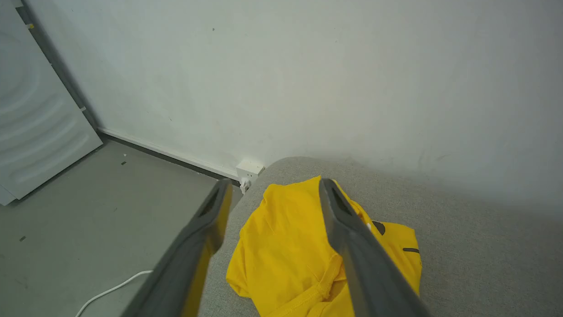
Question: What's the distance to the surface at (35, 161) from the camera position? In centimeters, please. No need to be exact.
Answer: The depth is 91 cm.

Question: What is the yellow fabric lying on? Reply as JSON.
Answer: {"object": "yellow fabric", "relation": "on", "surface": "grey surface"}

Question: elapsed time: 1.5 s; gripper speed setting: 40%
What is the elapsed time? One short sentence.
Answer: The elapsed time is 1.5 s.

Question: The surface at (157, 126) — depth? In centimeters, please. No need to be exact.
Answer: Close to 92 cm.

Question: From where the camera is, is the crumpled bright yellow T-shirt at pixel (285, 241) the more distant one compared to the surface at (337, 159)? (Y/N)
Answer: N.

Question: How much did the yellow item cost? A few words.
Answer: Can't tell from the photo.

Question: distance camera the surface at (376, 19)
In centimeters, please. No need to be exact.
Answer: 37 cm, roughly.

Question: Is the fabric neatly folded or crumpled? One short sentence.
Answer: The fabric is crumpled.

